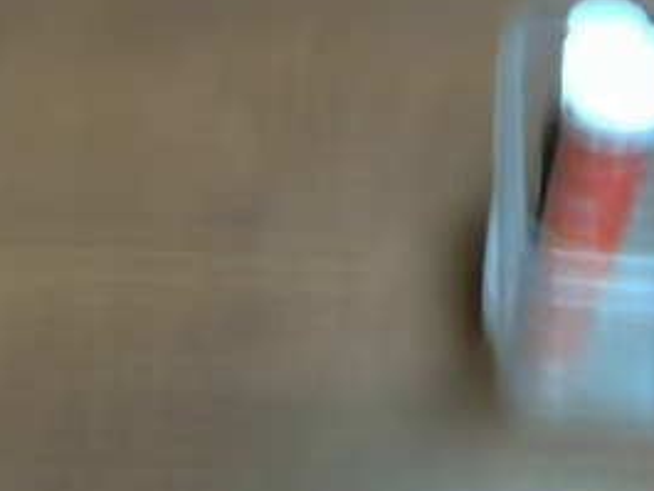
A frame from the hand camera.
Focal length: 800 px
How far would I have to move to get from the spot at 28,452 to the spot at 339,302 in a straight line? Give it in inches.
5.4 in
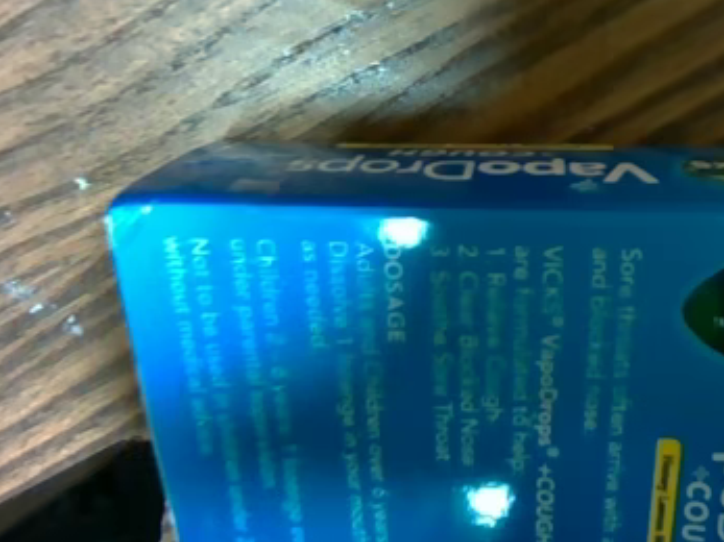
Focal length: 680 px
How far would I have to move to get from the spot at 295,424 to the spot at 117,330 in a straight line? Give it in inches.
1.8 in
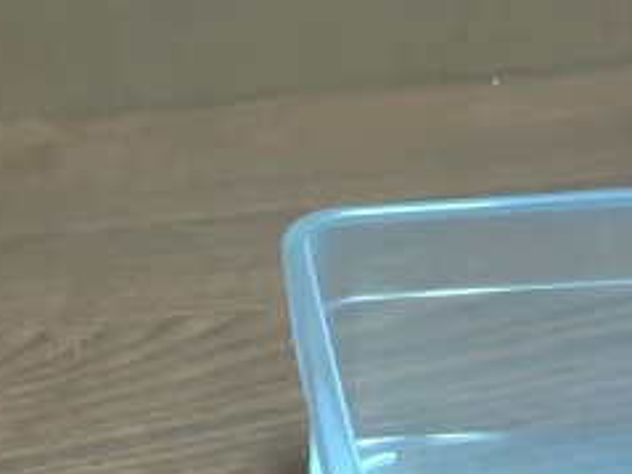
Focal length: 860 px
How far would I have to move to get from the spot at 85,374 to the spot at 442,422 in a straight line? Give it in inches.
5.8 in
